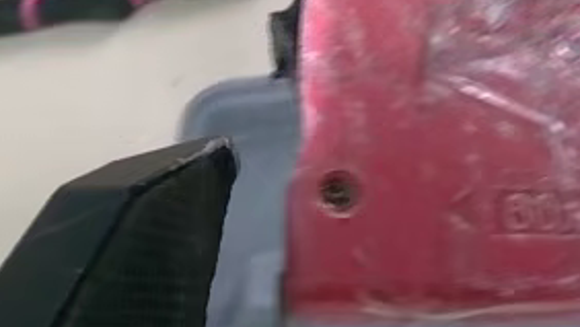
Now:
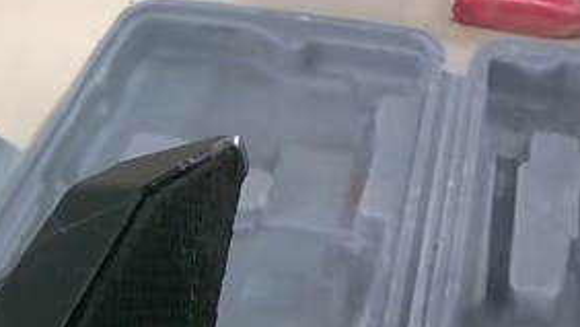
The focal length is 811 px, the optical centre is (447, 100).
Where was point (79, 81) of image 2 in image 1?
hidden
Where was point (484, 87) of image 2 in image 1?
out of view
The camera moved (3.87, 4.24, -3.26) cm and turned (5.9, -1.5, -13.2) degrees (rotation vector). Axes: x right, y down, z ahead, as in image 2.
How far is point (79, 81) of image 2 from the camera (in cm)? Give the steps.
In image 1: hidden, so can't triangulate
Depth by eye ≈ 26.5 cm
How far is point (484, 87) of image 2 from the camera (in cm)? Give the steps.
In image 1: out of view, so can't triangulate
Depth by eye ≈ 27.5 cm
